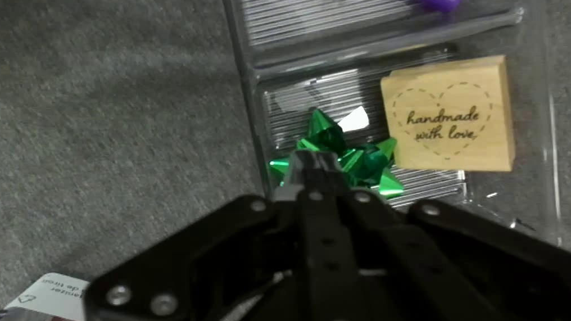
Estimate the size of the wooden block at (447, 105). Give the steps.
Physical span ≈ 5.3 cm
Edges: (442, 62), (455, 170)
Span in pixels = sqrt((455 - 442)^2 + (170 - 62)^2) = 109 px
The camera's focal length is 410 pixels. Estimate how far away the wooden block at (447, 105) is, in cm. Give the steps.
Depth = focal length * physical span / span in pixels = 410 * 5.3 / 109 = 19.9 cm
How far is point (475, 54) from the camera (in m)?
0.230
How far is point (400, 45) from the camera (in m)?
0.223
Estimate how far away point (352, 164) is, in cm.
20.5
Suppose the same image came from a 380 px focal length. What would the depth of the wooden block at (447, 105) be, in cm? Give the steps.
Depth = focal length * physical span / span in pixels = 380 * 5.3 / 109 = 18.5 cm
